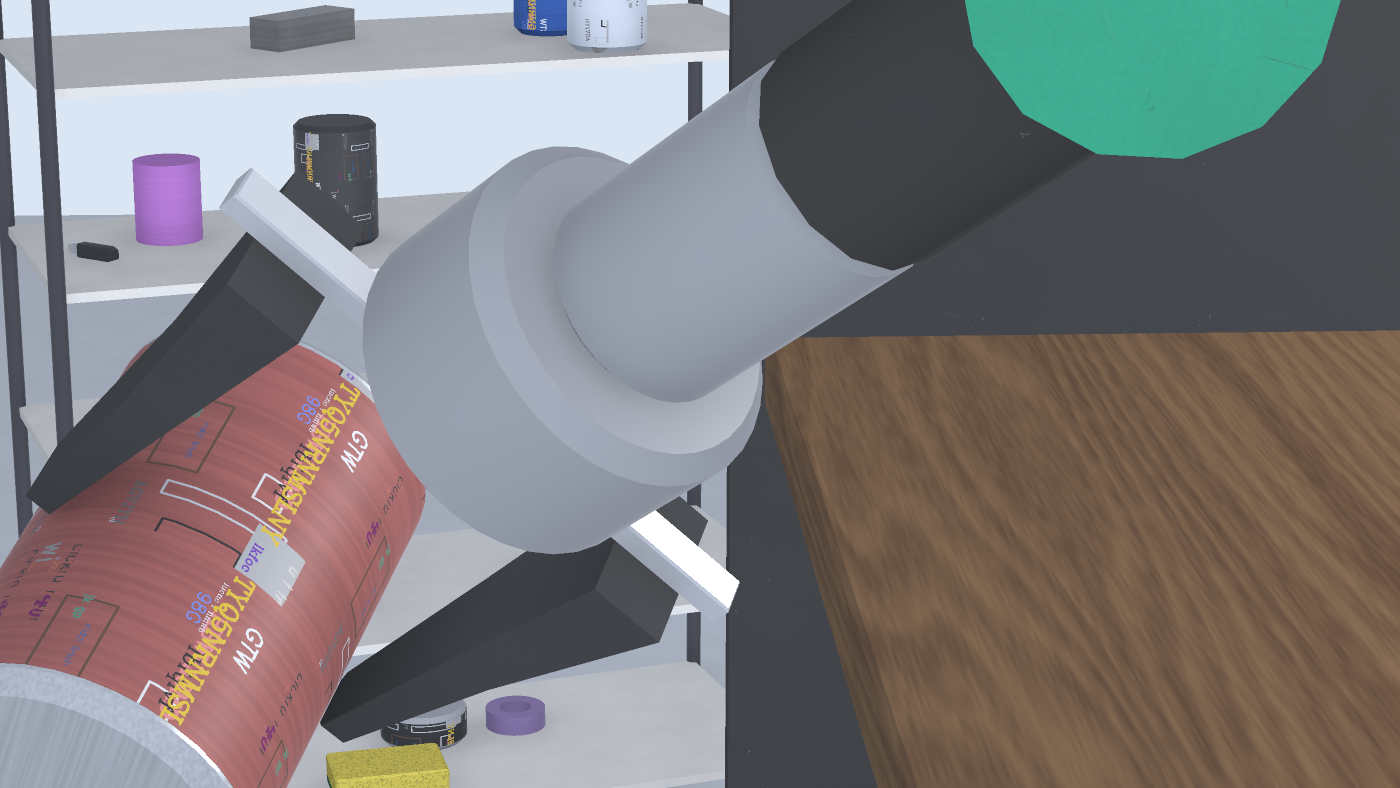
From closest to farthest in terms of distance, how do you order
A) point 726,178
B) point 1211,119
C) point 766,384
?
1. point 1211,119
2. point 726,178
3. point 766,384

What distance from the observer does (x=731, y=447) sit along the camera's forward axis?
0.532m

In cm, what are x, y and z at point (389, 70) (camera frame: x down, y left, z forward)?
(-27.8, 26.7, 252.6)

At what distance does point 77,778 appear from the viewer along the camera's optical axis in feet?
1.919

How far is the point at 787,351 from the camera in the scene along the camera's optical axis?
1.174m

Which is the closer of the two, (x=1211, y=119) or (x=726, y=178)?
(x=1211, y=119)

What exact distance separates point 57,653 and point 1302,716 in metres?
0.371

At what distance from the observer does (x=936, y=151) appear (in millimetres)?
457

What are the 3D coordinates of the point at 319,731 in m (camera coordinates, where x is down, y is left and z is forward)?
(0.334, 0.377, 2.914)

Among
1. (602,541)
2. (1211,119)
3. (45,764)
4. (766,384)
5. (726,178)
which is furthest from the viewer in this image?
(766,384)

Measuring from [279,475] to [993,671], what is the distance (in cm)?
28.5

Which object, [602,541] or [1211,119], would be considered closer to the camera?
[1211,119]

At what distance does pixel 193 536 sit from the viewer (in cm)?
59.8

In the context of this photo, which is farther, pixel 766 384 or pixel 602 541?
pixel 766 384

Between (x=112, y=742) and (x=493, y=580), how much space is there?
0.279 feet

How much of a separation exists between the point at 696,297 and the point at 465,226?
4.9cm

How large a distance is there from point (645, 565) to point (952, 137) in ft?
0.478

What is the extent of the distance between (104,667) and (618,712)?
2408 millimetres

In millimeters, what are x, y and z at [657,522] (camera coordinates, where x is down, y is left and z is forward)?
(25, 8, 569)

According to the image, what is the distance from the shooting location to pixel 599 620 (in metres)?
0.566

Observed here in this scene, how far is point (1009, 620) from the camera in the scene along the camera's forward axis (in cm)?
87.5

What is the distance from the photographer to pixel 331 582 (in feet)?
2.023

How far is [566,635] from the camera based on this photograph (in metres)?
0.574
